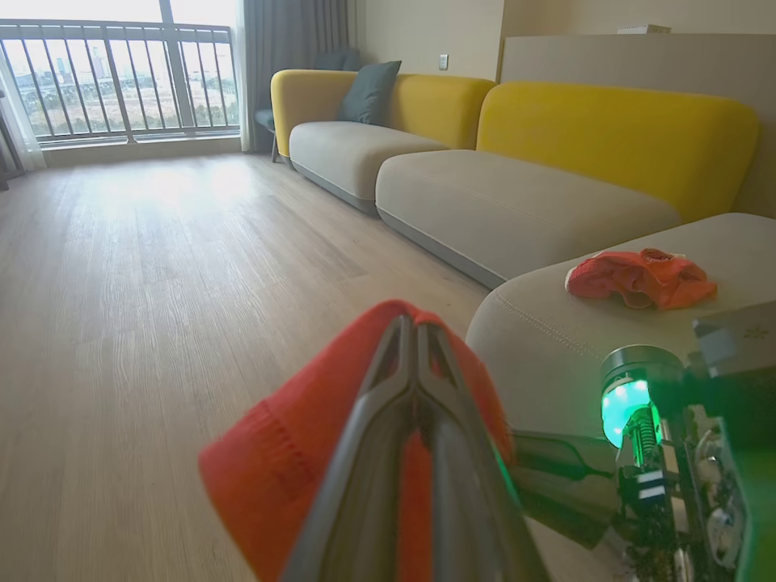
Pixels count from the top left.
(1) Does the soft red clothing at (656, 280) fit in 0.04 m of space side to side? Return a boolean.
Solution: False
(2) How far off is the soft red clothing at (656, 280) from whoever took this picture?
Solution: Around 60.7 cm
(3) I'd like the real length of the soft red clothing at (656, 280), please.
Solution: Around 24.1 cm
